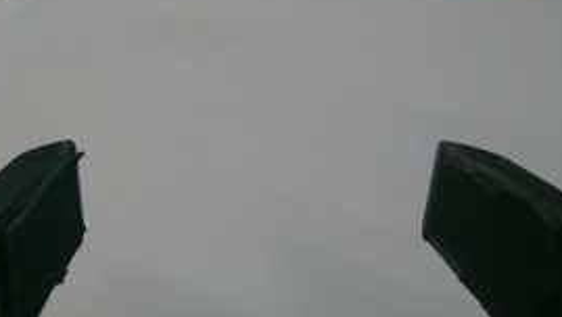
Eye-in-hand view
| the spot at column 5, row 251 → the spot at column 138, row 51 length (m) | 0.303 |
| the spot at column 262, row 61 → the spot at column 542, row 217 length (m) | 0.262 |
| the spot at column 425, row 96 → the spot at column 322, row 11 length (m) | 0.140 |
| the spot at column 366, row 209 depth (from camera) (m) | 0.212 |
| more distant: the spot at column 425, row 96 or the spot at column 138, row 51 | spot at column 138, row 51 |
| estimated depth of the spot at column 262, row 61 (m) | 0.318 |
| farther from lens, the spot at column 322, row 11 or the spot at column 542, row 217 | spot at column 322, row 11 |
